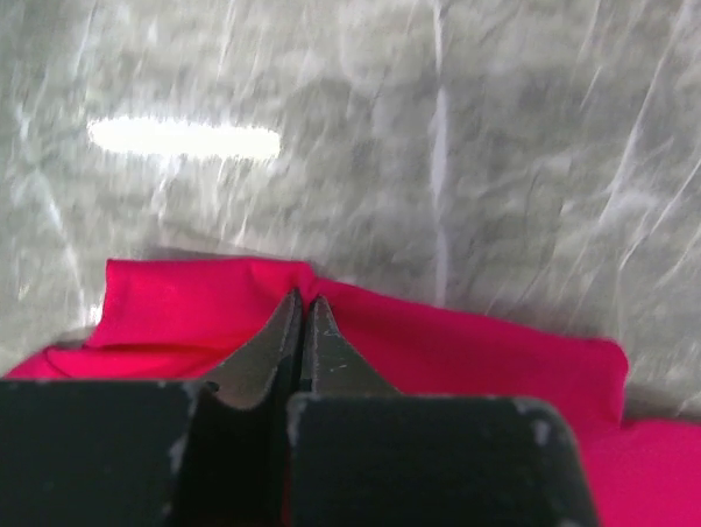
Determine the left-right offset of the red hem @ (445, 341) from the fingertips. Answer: Close to 4.6 centimeters to the right.
